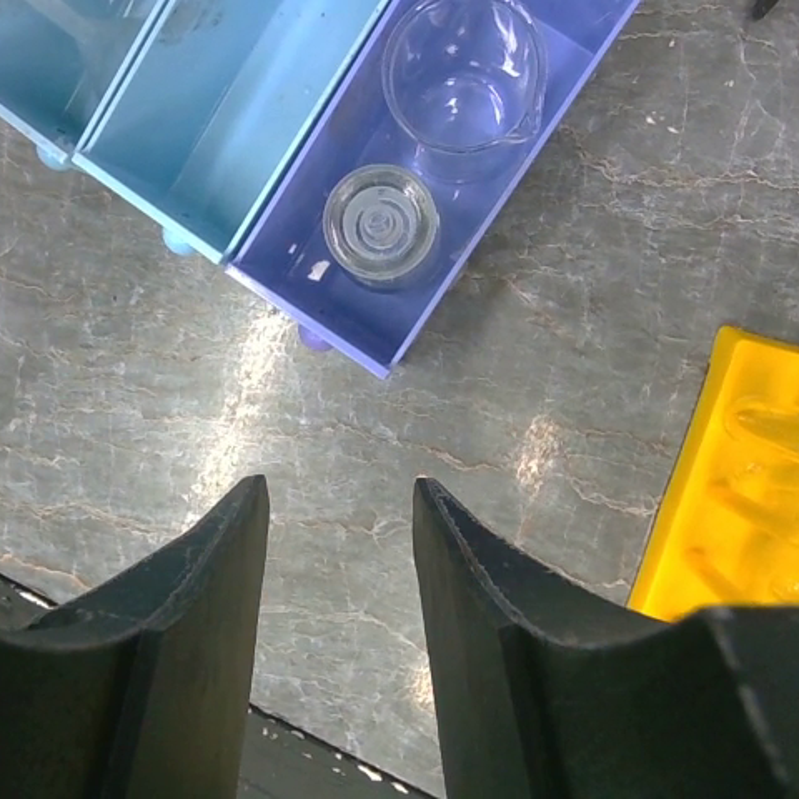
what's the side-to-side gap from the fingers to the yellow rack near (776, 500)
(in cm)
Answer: 18.5cm to the right.
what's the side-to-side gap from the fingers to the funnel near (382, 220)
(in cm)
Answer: 1.4cm to the right.
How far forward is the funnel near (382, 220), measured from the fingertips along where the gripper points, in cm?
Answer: 10.9cm.
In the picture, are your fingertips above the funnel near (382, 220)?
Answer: No.
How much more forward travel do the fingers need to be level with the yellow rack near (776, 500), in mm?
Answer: 64mm.
